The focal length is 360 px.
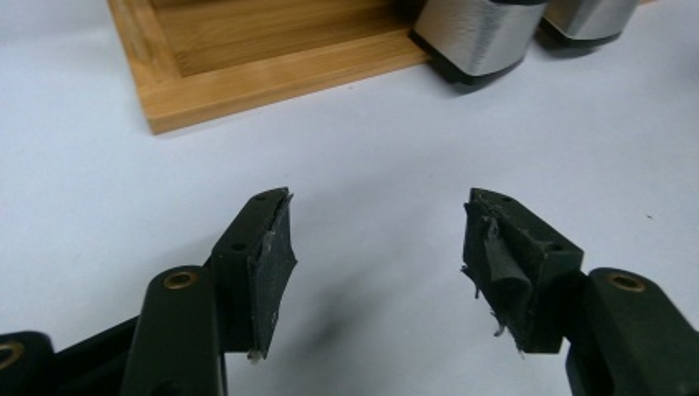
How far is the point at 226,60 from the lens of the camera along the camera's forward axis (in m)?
0.180

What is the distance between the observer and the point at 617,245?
166 mm

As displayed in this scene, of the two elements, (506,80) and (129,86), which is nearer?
(129,86)

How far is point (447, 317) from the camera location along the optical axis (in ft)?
0.451

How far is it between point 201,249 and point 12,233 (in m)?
0.067

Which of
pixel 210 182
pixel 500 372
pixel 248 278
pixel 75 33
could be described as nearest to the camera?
pixel 248 278

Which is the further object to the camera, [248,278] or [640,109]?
[640,109]

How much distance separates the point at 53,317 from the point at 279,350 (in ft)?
0.248

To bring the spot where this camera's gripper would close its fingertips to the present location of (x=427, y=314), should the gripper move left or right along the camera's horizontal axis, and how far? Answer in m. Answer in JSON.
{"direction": "right", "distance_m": 0.020}

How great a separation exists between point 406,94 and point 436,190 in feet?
0.198

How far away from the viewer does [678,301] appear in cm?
15.5

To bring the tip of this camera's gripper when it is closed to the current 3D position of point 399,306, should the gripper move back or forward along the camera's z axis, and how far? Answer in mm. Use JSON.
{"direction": "forward", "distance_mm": 24}

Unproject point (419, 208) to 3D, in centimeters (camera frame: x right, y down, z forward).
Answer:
(3.1, 0.5, 16.0)

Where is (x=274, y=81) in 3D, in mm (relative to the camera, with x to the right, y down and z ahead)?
(-36, -56, 171)

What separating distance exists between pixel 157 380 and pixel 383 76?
0.182 m

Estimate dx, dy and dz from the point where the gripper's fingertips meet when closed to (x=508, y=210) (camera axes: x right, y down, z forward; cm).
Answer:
(2.9, -0.5, -2.7)

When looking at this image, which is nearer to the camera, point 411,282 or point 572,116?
point 411,282

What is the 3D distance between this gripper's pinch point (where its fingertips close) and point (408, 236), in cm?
4.3

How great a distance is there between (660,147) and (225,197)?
23.7 centimetres

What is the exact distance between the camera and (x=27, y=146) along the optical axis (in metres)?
0.147

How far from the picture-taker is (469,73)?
18.8cm

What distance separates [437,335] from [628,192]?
0.133 m

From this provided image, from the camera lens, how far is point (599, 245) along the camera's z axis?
164 millimetres

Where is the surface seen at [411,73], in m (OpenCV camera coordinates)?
(0.035, -0.071, 0.203)

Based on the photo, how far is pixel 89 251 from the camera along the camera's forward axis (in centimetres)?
13.0

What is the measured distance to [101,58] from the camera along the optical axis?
0.578ft

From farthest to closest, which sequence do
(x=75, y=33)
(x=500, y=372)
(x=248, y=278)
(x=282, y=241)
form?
(x=75, y=33), (x=500, y=372), (x=282, y=241), (x=248, y=278)
